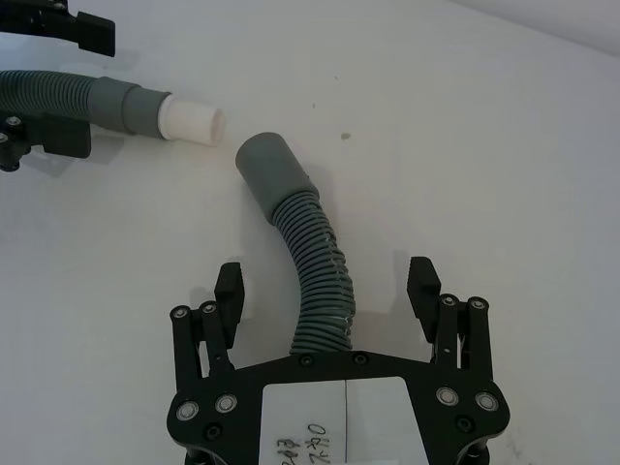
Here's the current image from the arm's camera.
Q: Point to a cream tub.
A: I'd need a view that shows the cream tub, and this one doesn't.
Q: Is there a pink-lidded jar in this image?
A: no
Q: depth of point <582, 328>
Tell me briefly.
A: Judging by eye, point <582, 328> is 160 mm from the camera.
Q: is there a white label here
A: yes
